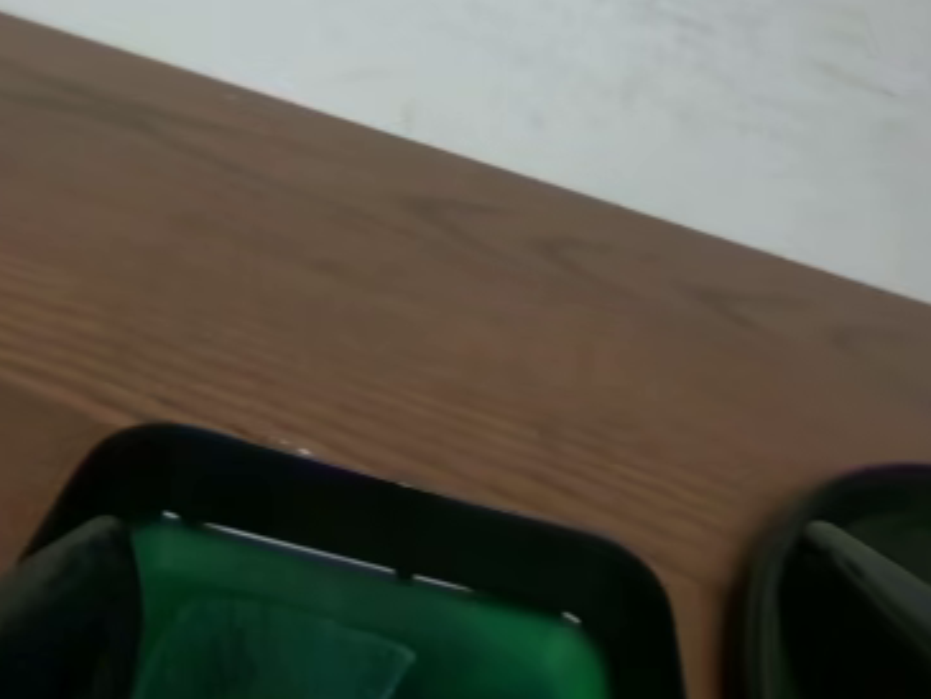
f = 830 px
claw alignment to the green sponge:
left: 2.2 inches; down: 4.9 inches
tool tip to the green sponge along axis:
3.3 inches
